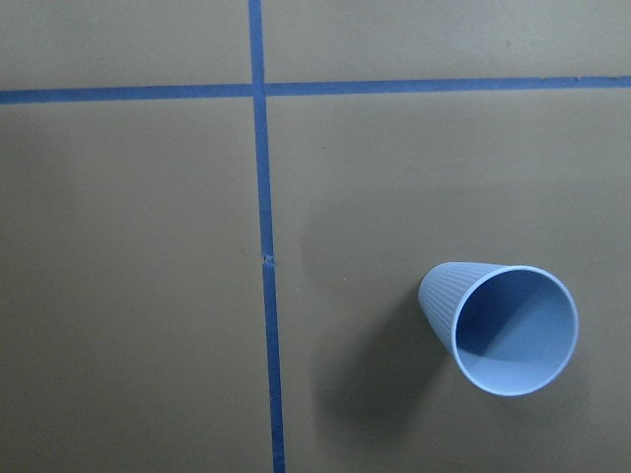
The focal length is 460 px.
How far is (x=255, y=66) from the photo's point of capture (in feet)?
1.180

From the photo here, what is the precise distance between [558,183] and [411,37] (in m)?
0.174

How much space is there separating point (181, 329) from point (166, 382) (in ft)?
0.152

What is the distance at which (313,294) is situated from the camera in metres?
0.381

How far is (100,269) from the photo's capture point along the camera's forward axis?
0.363 meters

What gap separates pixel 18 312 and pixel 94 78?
0.192m

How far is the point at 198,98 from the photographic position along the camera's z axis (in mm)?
358

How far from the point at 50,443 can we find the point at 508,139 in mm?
452

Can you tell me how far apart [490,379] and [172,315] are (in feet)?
0.799

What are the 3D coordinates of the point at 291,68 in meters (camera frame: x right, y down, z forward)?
(-0.019, -0.135, 0.362)

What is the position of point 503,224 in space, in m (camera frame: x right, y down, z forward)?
(0.159, -0.013, 0.390)

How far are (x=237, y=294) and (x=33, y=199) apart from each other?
0.173 metres

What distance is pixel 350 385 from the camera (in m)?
0.391

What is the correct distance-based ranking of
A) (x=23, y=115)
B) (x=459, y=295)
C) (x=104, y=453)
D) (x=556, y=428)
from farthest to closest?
(x=556, y=428), (x=104, y=453), (x=23, y=115), (x=459, y=295)

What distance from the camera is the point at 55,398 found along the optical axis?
0.368 metres

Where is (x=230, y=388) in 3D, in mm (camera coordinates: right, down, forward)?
(-71, 124, 381)

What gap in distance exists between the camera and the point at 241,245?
371 millimetres

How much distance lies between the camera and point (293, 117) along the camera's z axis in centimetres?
36.6

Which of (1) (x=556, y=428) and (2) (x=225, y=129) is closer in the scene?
(2) (x=225, y=129)

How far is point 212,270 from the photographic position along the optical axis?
37.1 centimetres

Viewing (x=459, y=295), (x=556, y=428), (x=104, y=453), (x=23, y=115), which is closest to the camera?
(x=459, y=295)

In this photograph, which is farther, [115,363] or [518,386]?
[115,363]
